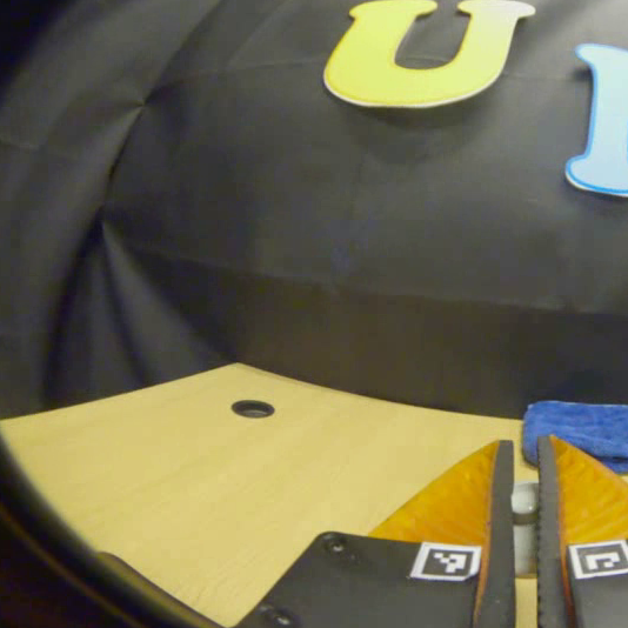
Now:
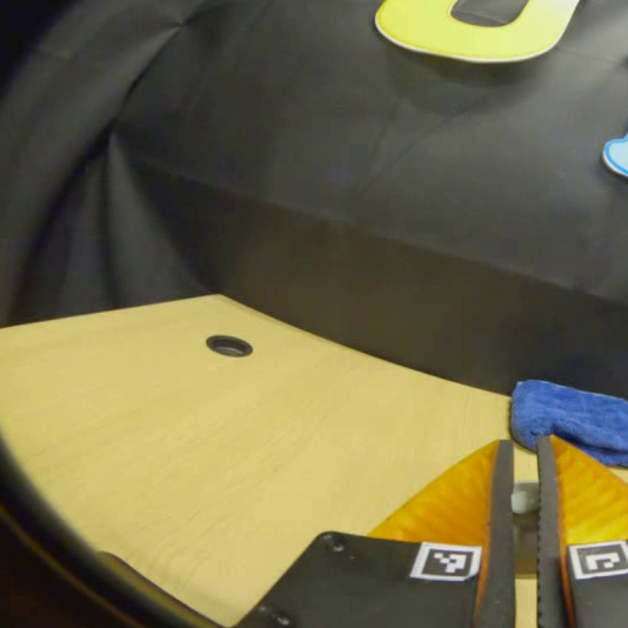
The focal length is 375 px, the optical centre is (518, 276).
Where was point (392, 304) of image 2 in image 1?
[396, 349]
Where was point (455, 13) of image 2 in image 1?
[399, 60]
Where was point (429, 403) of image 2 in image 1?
[445, 437]
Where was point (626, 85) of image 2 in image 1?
[577, 99]
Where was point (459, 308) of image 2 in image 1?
[459, 344]
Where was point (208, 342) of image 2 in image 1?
[233, 408]
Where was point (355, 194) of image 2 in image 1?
[341, 252]
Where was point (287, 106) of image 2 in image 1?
[261, 178]
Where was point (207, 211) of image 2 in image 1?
[209, 285]
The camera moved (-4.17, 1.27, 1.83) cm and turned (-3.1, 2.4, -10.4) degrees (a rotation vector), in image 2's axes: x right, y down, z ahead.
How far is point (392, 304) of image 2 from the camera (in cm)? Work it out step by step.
In image 1: (396, 349)
Lens distortion: too large to triangulate
Depth by eye ≈ 49.3 cm
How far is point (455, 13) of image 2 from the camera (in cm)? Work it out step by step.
In image 1: (399, 60)
Lens distortion: too large to triangulate
Depth by eye ≈ 45.6 cm
